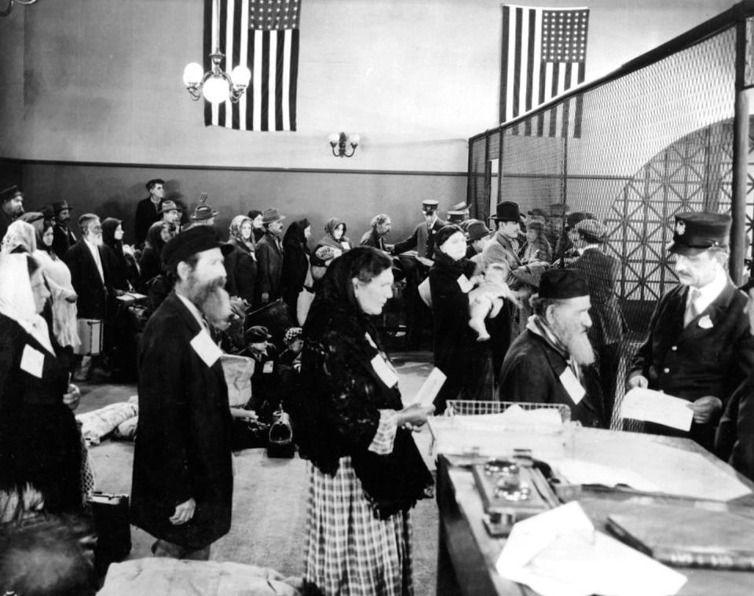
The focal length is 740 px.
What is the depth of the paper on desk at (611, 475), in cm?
212.3
